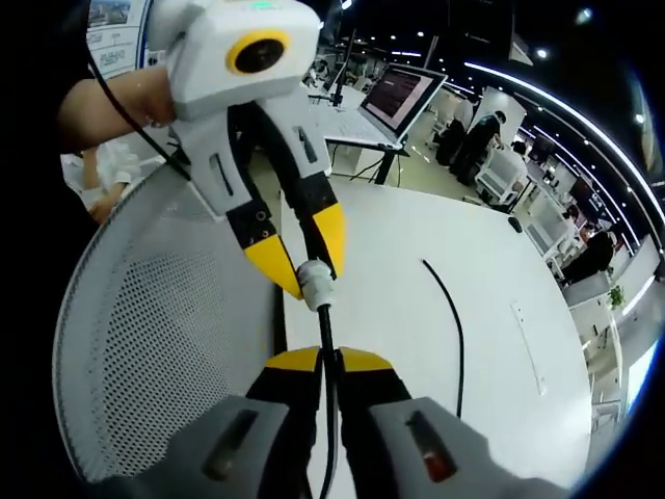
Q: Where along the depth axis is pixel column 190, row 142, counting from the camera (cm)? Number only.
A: 7.8
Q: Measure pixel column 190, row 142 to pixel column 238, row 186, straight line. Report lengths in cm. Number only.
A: 3.5
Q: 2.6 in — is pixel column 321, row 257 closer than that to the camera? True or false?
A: False.
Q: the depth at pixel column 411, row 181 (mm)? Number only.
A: 2457
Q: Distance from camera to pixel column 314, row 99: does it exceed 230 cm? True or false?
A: False.
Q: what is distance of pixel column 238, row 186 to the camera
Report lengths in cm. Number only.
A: 10.2
